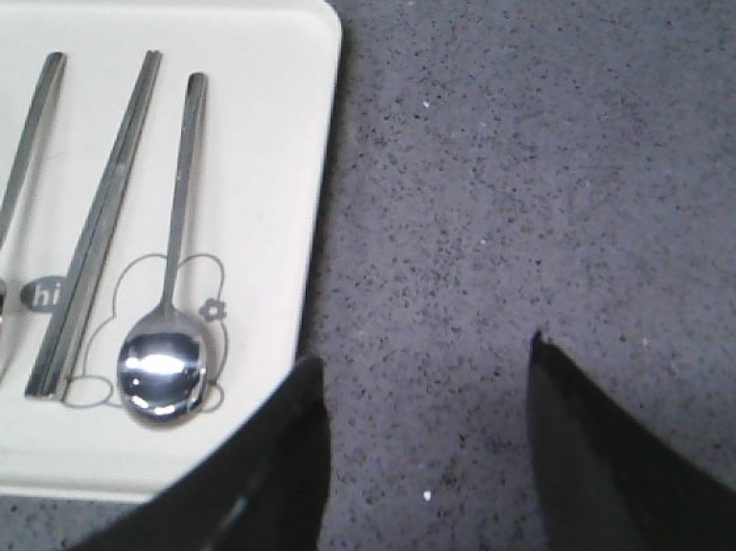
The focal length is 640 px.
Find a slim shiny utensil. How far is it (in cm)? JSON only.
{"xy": [62, 340], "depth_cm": 27.2}
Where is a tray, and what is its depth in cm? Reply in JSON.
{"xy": [266, 45], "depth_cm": 35.3}
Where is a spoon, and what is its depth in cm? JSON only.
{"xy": [162, 366], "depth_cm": 26.2}
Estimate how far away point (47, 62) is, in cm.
34.8
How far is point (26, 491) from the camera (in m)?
0.246
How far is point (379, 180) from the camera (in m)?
0.314
